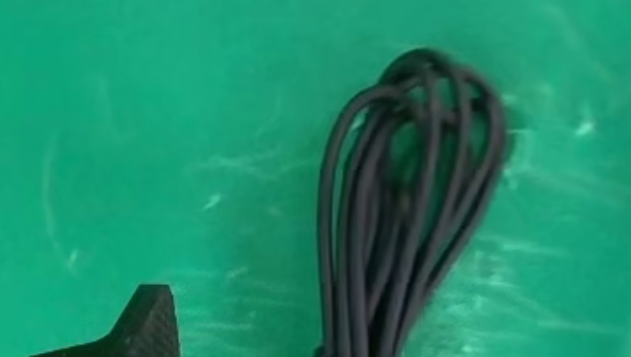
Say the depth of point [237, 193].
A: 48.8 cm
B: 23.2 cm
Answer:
B
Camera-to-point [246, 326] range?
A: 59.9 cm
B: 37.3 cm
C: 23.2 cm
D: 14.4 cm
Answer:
C
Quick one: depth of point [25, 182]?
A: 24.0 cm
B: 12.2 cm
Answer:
A
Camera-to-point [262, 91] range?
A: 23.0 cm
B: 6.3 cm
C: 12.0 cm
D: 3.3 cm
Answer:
A
